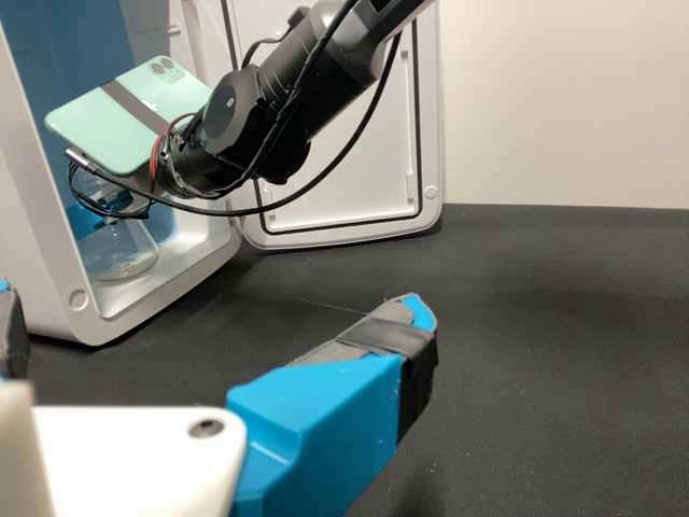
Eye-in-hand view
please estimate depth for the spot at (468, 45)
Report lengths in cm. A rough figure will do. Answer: Maybe 64 centimetres.
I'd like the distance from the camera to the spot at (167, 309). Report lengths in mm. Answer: About 519 millimetres.
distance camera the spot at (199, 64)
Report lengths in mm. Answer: About 559 millimetres.
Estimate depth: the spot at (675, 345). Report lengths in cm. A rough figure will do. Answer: Maybe 38 centimetres.
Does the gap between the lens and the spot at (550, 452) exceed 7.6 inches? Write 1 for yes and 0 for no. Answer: 1
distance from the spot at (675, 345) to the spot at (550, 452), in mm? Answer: About 164 millimetres, straight-line.
